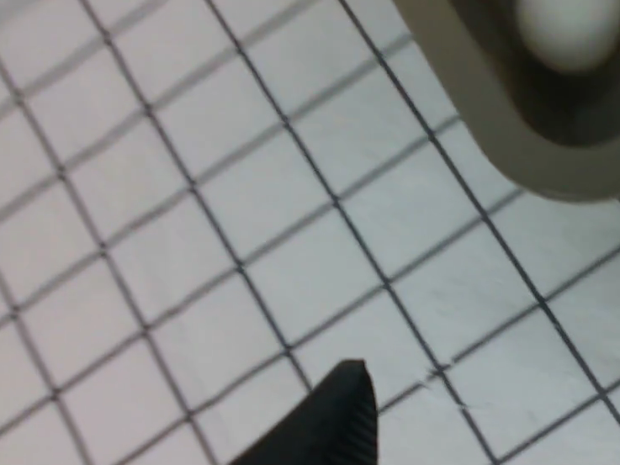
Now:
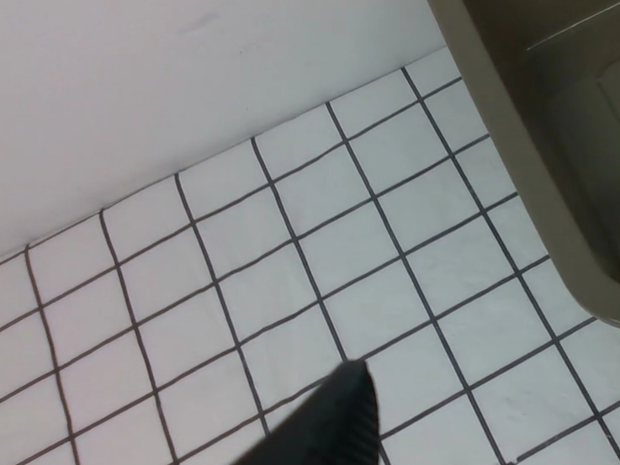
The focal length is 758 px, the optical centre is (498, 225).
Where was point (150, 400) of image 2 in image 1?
[10, 325]
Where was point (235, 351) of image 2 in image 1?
[101, 258]
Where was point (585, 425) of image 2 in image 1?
[528, 315]
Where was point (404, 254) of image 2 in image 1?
[288, 121]
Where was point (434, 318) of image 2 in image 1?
[336, 199]
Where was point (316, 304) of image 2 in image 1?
[189, 193]
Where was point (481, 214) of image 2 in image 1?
[378, 62]
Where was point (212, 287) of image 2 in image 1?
[58, 181]
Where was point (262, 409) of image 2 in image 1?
[145, 324]
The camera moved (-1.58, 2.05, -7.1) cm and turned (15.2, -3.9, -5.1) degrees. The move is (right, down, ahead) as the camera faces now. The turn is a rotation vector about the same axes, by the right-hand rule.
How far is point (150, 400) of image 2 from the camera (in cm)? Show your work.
Same point in image 1: (10, 325)
Lens distortion: small
Without the rotation = (10, 325) rotated by (-15.2, 3.9, 5.1) degrees = (36, 489)
Disparity in x = 36 - 150 = -114 px
Pixels from centre = 36 - 498 = -462 px
Depth = (focal length · move right - pixels from centre · move ahead) / disparity = (758 · (-1.58) - (-462) · (-7.1)) / (-114) = (-1197.64 - 3280.2) / (-114) = -4477.84 / (-114) = 39.3 cm
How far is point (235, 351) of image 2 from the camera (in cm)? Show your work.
Same point in image 1: (101, 258)
Lens distortion: small
Without the rotation = (101, 258) rotated by (-15.2, 3.9, 5.1) degrees = (140, 427)
Disparity in x = 140 - 235 = -95 px
Pixels from centre = 140 - 498 = -358 px
Depth = (focal length · move right - pixels from centre · move ahead) / disparity = (758 · (-1.58) - (-358) · (-7.1)) / (-95) = (-1197.64 - 2541.8) / (-95) = -3739.44 / (-95) = 39.4 cm
